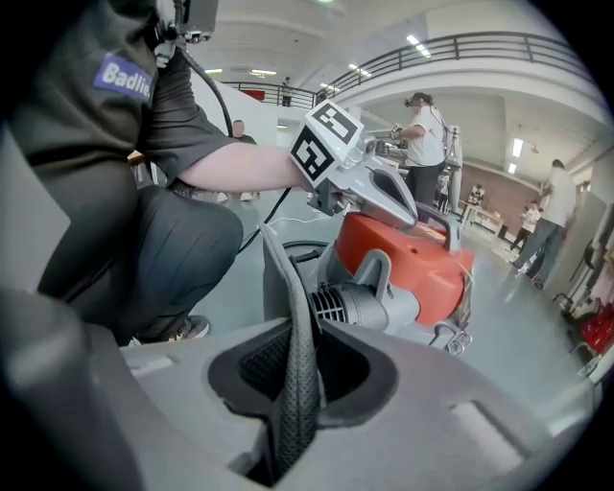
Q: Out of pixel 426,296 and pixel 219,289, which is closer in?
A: Pixel 426,296
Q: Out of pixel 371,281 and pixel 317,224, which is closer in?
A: Pixel 371,281
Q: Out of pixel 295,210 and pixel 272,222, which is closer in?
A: Pixel 272,222
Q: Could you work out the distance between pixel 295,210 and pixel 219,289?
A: About 1.254 metres
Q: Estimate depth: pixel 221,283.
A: About 0.628 metres
